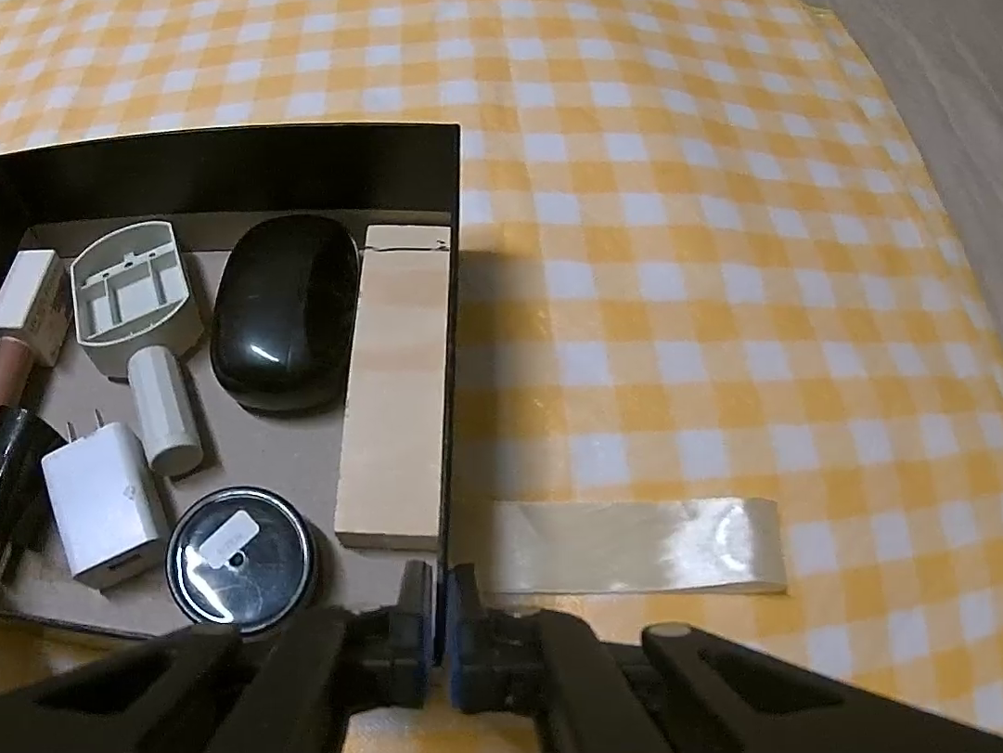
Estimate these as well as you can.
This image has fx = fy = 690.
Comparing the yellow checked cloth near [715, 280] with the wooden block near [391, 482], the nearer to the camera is the wooden block.
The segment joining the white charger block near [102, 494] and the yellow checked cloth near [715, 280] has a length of 25.6 cm.
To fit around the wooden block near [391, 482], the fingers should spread 3.3 cm.
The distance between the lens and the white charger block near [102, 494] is 21.0 cm.
